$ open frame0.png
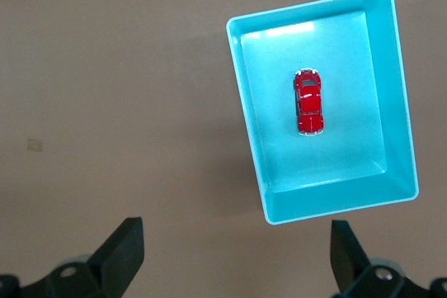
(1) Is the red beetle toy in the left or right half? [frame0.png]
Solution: Right.
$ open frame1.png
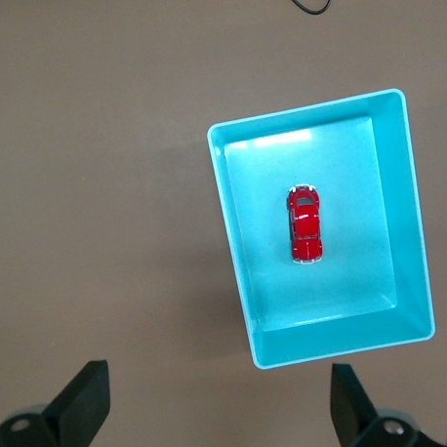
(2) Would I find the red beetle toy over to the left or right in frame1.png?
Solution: Right.
